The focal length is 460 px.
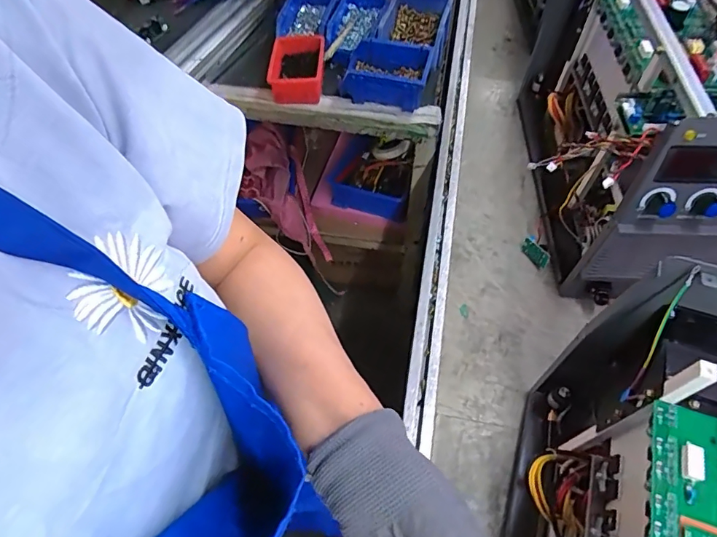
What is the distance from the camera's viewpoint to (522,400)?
59.3 cm

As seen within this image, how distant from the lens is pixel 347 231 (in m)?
1.20

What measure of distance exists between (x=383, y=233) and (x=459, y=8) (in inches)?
22.37

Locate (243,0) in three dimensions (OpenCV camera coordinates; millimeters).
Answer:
(-263, -615, 1048)

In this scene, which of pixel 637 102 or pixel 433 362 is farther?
pixel 433 362

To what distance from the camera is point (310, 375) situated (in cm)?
29.9

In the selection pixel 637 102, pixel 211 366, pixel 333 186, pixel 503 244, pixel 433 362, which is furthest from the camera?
pixel 333 186

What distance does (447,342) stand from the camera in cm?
64.0

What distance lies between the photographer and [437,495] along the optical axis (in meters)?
0.24

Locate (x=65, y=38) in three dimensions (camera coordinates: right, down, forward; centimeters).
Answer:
(-12.4, -9.7, 19.3)

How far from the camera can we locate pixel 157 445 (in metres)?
0.22

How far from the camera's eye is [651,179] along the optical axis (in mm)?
477

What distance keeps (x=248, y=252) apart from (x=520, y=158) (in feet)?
2.08

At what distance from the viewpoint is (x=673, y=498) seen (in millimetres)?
311

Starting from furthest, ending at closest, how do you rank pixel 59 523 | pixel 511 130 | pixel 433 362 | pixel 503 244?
pixel 511 130
pixel 503 244
pixel 433 362
pixel 59 523

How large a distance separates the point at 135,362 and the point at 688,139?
0.51m

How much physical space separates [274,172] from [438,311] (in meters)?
0.60

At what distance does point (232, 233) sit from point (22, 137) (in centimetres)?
18.3

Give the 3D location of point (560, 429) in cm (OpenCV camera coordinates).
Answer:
(24.6, 19.7, 55.7)

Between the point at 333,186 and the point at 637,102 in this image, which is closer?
the point at 637,102

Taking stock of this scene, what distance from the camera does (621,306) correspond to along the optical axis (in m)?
0.41

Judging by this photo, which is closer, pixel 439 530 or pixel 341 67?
pixel 439 530

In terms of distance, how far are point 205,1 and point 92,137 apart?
1060 millimetres
